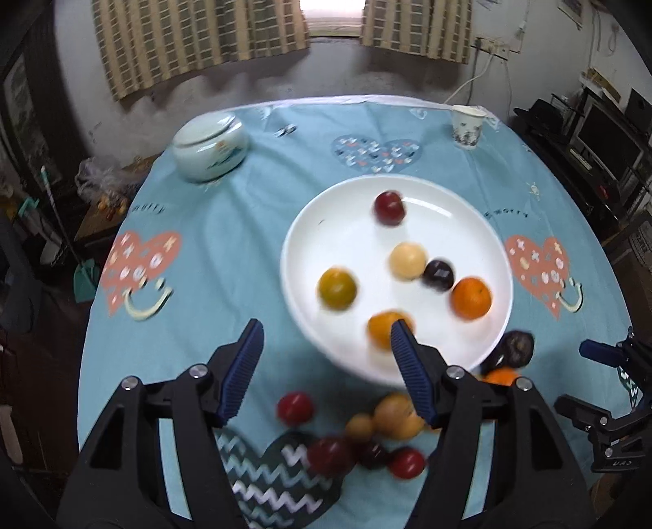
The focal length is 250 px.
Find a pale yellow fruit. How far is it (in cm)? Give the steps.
Position in the image: (408, 261)
Edges: (406, 242), (409, 280)
Apparent span = √((409 - 406)² + (280 - 242)²) = 38 px
Physical span ≈ 4.0 cm
Distance from the camera = focal length × physical span / apparent span = 250 × 4.0 / 38 = 26.3 cm
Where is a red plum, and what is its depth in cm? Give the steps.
Position in the image: (389, 208)
Edges: (383, 192), (394, 226)
Apparent span = √((394 - 383)² + (226 - 192)²) = 36 px
Physical span ≈ 4.3 cm
Distance from the camera = focal length × physical span / apparent span = 250 × 4.3 / 36 = 29.9 cm
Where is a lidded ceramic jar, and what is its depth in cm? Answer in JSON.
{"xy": [210, 147], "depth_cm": 32.5}
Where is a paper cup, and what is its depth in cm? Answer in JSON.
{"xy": [468, 122], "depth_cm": 37.7}
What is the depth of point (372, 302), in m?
0.247
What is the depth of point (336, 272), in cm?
22.5
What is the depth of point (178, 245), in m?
0.291
